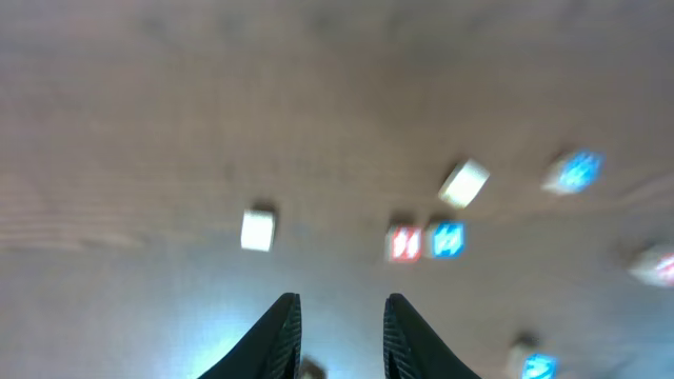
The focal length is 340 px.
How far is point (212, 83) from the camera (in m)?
0.397
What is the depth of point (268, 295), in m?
0.381
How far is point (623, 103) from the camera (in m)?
0.438
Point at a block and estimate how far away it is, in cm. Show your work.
Pixel: (467, 179)
Edges: (451, 175), (476, 194)
Size in pixels = √((476 - 451)² + (194 - 175)²) = 31 px
Actual size ≈ 3.4 cm
Distance = focal length · actual size / size in pixels = 340 · 3.4 / 31 = 37.3 cm
